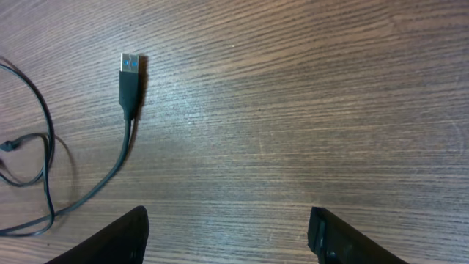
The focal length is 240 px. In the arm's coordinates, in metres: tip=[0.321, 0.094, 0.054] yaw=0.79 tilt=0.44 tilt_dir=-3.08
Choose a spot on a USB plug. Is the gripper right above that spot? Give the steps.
USB plug: at (129, 76)
Spot straight below the gripper: (265, 171)
Offset right in the picture ≈ -0.103 m
Offset up in the picture ≈ 0.063 m
Picture right, in the arm's axes = (cos(yaw), sin(yaw)) = (cos(0.79), sin(0.79)) = (0.704, 0.710)
Picture up, in the arm's axes = (-sin(yaw), cos(yaw)) = (-0.710, 0.704)
Move = offset right × picture right + offset up × picture up = -0.103 × (0.704, 0.710) + 0.063 × (-0.710, 0.704) = (-0.117, -0.029) m
Goal = tip + move = (0.321, 0.094) + (-0.117, -0.029) = (0.204, 0.065) m
Distance to move = √((-0.117)² + (-0.029)²) = 0.121 m
Lined up (within 0.02 m)? 0.121 ≥ 0.02, so no
